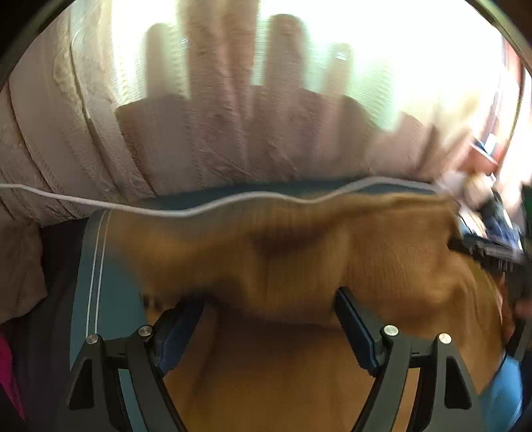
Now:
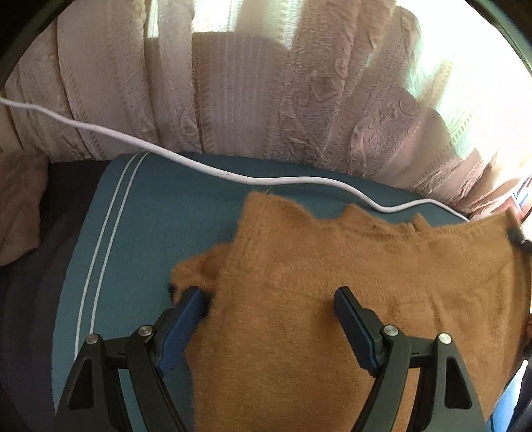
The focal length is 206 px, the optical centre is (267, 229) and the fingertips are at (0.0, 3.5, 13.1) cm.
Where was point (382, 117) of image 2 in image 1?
[292, 122]
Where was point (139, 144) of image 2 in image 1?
[102, 205]
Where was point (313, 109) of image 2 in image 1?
[221, 141]
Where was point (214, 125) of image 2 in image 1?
[157, 174]
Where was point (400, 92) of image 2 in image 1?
[300, 94]
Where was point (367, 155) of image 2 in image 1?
[292, 159]
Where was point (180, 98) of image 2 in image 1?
[122, 164]
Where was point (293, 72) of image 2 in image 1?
[196, 117]
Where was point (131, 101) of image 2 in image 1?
[91, 171]
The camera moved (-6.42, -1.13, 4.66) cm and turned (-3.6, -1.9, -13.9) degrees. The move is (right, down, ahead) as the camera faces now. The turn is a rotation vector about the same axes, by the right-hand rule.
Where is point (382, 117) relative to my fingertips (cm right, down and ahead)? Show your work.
In image 1: (292, 122)
Lens distortion: too large to triangulate
Depth ≈ 19.6 cm
Right of the camera ≈ 14.2 cm
Down from the camera ≈ -13.8 cm
Offset = (right, down, depth) - fingertips = (14.2, -13.8, 19.6) - (0.0, 3.5, 13.1) = (14.2, -17.3, 6.5) cm
Is that point where the fingertips would close? no
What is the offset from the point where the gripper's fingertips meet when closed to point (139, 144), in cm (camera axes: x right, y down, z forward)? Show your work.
In image 1: (102, 205)
Lens distortion: too large to triangulate
Depth ≈ 14.8 cm
Right of the camera ≈ -11.7 cm
Down from the camera ≈ -7.8 cm
Offset = (right, down, depth) - fingertips = (-11.7, -7.8, 14.8) - (0.0, 3.5, 13.1) = (-11.7, -11.3, 1.7) cm
Is that point where the fingertips would close? no
